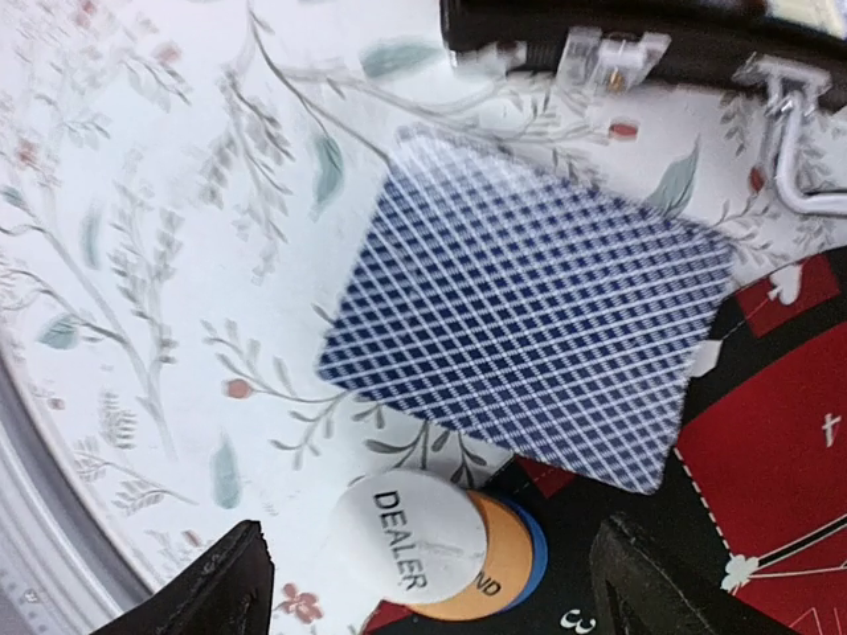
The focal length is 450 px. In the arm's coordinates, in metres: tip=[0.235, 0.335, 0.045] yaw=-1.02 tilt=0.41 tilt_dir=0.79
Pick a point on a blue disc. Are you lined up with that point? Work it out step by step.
Blue disc: at (539, 543)
Going straight down, the gripper lands at: (440, 496)
Error right in the picture ≈ 0.030 m
Error up in the picture ≈ -0.021 m
Picture right, in the arm's axes = (cos(yaw), sin(yaw)) = (cos(-1.02), sin(-1.02)) = (0.523, -0.852)
Picture up, in the arm's axes = (-sin(yaw), cos(yaw)) = (0.852, 0.523)
Move = error right × picture right + error up × picture up = 0.030 × (0.523, -0.852) + (-0.021) × (0.852, 0.523) = (-0.002, -0.037) m
New position = tip + move = (0.235, 0.335) + (-0.002, -0.037) = (0.233, 0.298) m
Distance to move = √((-0.002)² + (-0.037)²) = 0.037 m
Lined up (within 0.02 m)? 0.037 ≥ 0.02, so no
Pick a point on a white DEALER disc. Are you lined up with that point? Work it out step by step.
White DEALER disc: at (406, 532)
Going straight down, the gripper lands at: (440, 496)
Error right in the picture ≈ -0.010 m
Error up in the picture ≈ -0.013 m
Picture right, in the arm's axes = (cos(yaw), sin(yaw)) = (cos(-1.02), sin(-1.02)) = (0.523, -0.852)
Picture up, in the arm's axes = (-sin(yaw), cos(yaw)) = (0.852, 0.523)
Move = error right × picture right + error up × picture up = -0.010 × (0.523, -0.852) + (-0.013) × (0.852, 0.523) = (-0.016, 0.002) m
New position = tip + move = (0.235, 0.335) + (-0.016, 0.002) = (0.219, 0.337) m
Distance to move = √((-0.016)² + 0.002²) = 0.016 m
Lined up (within 0.02 m)? 0.016 < 0.02, so yes
